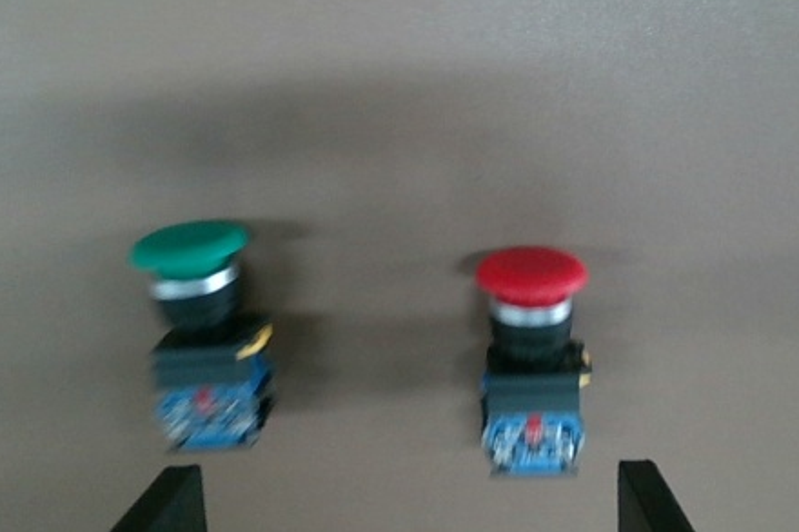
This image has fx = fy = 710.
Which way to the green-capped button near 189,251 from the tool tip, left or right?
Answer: left
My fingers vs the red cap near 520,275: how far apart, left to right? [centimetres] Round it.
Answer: right: 3
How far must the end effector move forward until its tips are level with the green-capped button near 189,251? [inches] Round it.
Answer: 3
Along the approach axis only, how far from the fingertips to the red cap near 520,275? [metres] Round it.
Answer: 0.09
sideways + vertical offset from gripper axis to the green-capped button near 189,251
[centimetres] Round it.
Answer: left: 8, then up: 4
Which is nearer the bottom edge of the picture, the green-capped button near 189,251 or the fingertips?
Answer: the fingertips
